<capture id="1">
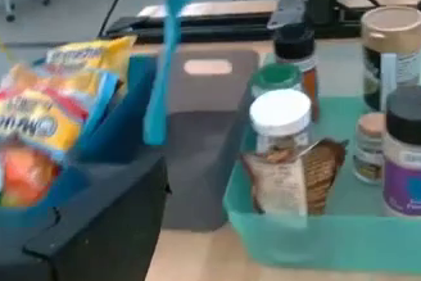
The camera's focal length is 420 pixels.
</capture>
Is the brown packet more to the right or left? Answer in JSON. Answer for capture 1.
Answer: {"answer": "right"}
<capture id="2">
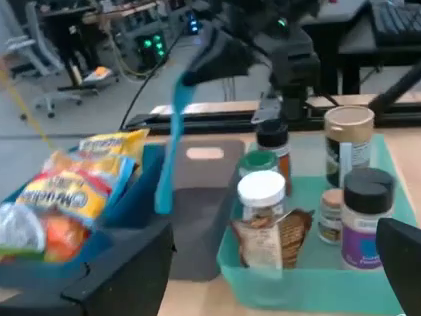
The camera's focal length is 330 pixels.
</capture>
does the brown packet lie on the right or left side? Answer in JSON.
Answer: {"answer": "right"}
